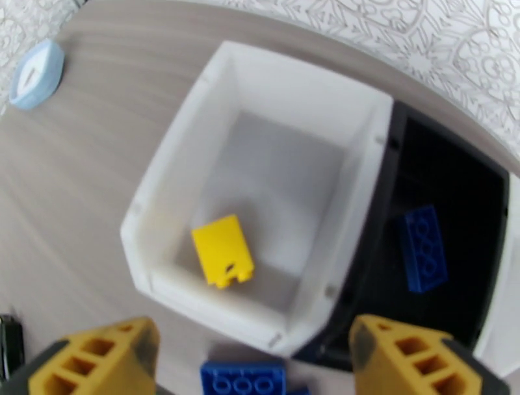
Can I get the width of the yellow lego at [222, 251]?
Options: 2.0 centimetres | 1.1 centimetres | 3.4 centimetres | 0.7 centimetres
3.4 centimetres
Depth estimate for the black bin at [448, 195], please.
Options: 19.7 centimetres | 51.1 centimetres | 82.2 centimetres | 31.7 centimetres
19.7 centimetres
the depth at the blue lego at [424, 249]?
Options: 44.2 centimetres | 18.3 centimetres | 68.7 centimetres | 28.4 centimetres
18.3 centimetres
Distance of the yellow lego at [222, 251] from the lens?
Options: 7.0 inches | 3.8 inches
7.0 inches
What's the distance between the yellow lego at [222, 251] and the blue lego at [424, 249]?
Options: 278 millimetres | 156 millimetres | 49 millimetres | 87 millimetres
156 millimetres
